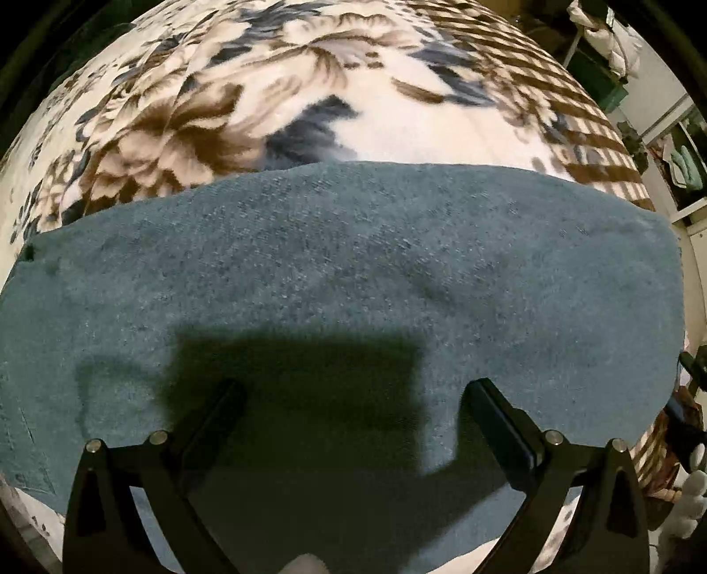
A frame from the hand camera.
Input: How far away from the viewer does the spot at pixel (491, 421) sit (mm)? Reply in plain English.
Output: Seen from the camera, the spot at pixel (491, 421) lies at a depth of 81 millimeters.
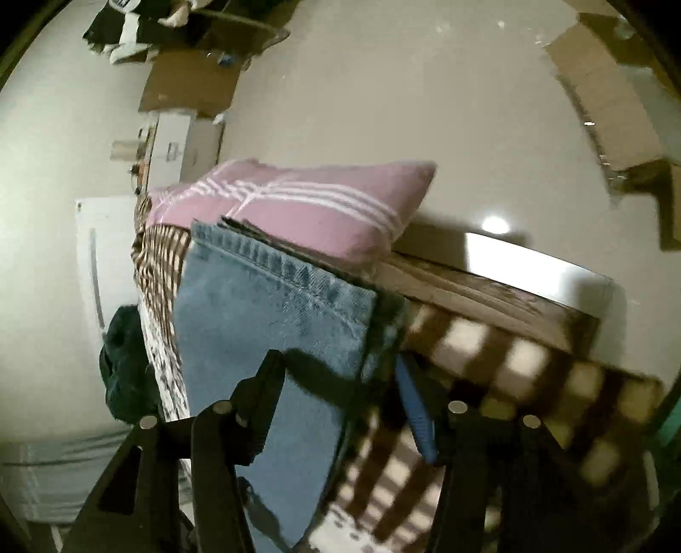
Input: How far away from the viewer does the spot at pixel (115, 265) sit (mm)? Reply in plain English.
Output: Seen from the camera, the spot at pixel (115, 265) lies at a depth of 1546 millimeters.
